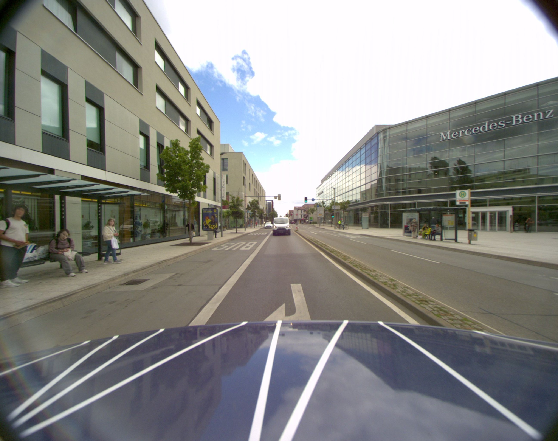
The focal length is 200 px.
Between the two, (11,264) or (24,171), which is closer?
(11,264)

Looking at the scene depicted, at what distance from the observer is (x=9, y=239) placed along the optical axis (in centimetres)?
430

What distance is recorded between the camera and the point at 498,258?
26.2ft

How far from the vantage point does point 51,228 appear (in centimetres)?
726

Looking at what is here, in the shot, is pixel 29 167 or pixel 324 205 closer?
pixel 29 167

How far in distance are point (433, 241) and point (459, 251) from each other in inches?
116

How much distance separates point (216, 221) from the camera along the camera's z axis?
15514 mm

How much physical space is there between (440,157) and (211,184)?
7337cm

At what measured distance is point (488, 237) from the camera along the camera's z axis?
1546cm

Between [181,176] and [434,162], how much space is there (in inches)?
3141

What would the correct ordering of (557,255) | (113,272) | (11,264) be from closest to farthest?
1. (11,264)
2. (113,272)
3. (557,255)

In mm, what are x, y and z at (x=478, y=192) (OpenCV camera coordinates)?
(24996, -3800, 24674)

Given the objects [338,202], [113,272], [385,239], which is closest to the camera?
[113,272]

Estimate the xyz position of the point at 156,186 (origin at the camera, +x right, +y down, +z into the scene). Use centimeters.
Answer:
(-833, -242, 1316)

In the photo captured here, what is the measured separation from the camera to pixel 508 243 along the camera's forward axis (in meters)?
11.3

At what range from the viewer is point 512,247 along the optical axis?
972 cm

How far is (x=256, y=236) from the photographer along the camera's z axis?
2173 cm

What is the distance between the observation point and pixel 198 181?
12.2 metres

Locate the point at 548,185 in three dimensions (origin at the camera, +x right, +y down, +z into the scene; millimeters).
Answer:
(28875, -3957, 21088)

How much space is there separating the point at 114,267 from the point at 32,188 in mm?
3113

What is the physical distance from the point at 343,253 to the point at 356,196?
1493 inches

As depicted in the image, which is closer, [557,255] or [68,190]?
[68,190]

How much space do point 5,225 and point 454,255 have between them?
14314 mm
